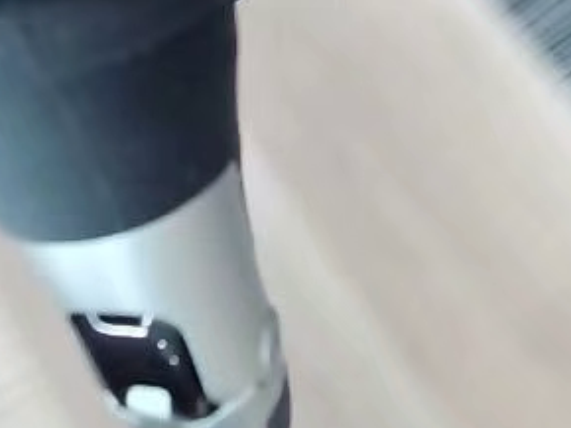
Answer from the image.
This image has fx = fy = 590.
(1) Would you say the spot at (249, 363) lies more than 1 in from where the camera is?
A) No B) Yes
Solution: B) Yes
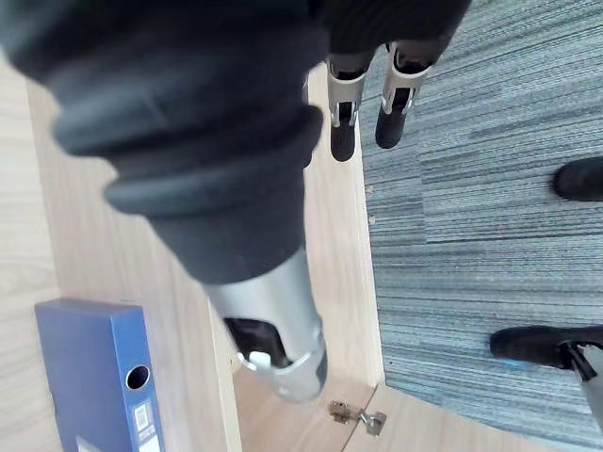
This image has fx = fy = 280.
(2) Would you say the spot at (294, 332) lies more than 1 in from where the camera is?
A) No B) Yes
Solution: B) Yes
